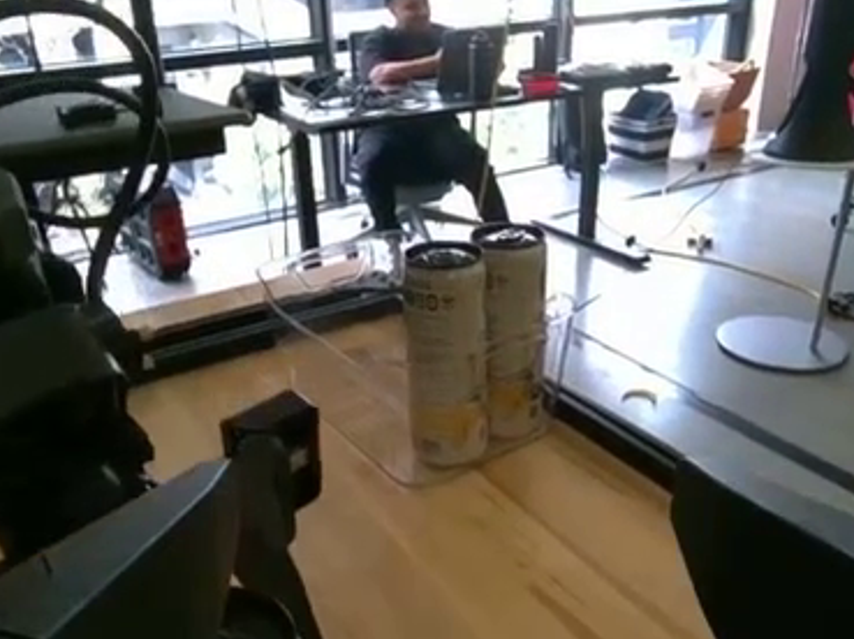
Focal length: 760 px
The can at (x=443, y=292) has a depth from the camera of 49 cm.
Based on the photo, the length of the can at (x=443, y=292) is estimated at 16 cm.
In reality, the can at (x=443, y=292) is 5 cm wide.
